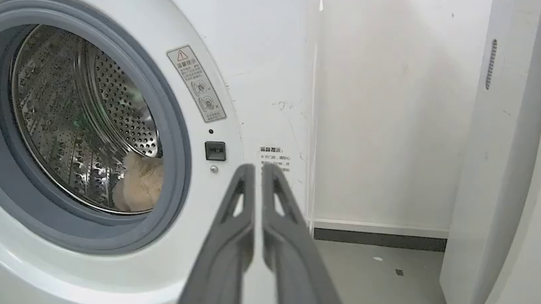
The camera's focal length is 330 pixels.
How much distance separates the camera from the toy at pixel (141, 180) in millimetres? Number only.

594

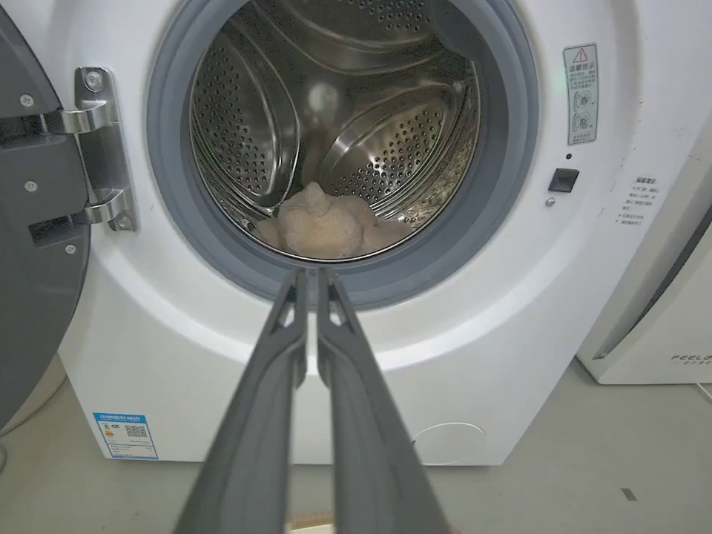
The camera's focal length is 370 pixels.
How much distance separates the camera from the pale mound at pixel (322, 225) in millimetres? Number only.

532

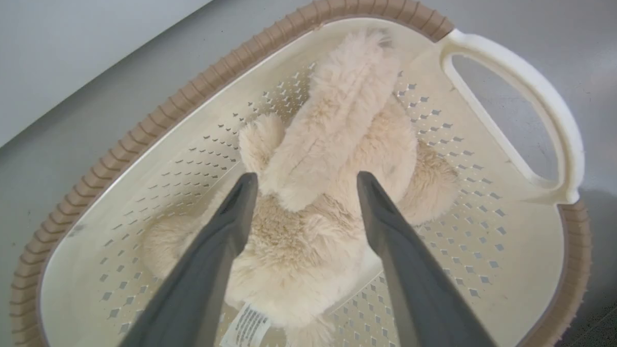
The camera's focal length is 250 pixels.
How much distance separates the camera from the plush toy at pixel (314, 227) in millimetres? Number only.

172

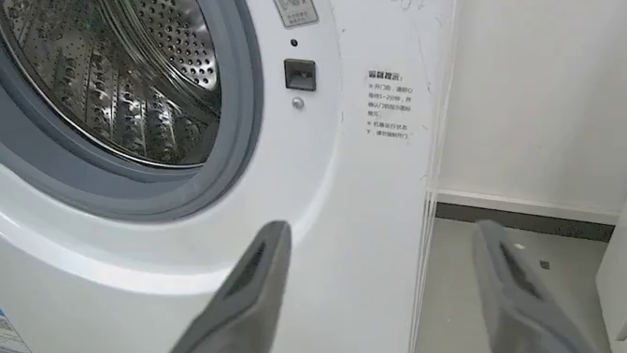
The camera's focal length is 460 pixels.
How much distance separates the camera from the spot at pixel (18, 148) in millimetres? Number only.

500

